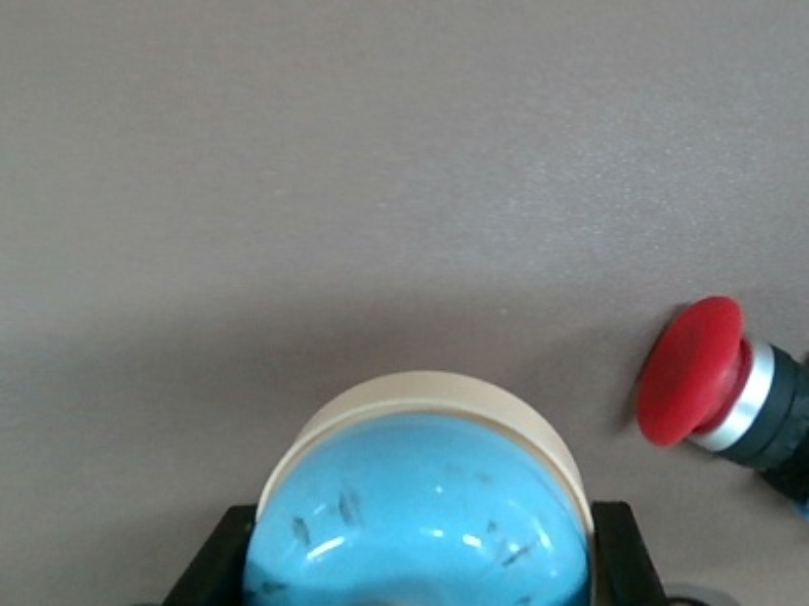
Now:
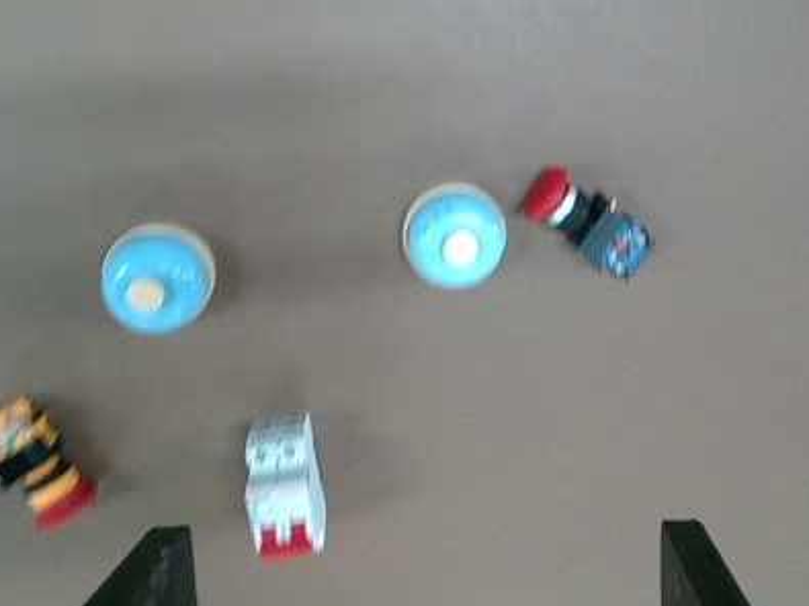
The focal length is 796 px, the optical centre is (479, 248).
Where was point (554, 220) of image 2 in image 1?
[719, 435]
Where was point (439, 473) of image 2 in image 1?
out of view
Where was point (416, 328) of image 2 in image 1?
out of view
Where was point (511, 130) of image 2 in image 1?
[578, 226]
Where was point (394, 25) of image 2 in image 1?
[277, 23]
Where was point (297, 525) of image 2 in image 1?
out of view
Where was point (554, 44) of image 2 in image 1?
[650, 16]
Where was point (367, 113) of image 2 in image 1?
[234, 227]
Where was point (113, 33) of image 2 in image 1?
out of view
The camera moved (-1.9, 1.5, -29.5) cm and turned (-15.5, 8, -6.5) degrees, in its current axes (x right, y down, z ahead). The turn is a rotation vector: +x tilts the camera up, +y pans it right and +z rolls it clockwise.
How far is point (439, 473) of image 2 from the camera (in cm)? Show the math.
Match in image 1: out of view, so can't triangulate
Depth by eye ≈ 54.2 cm
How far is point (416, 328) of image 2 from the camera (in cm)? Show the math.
Match in image 1: out of view, so can't triangulate
Depth by eye ≈ 51.5 cm
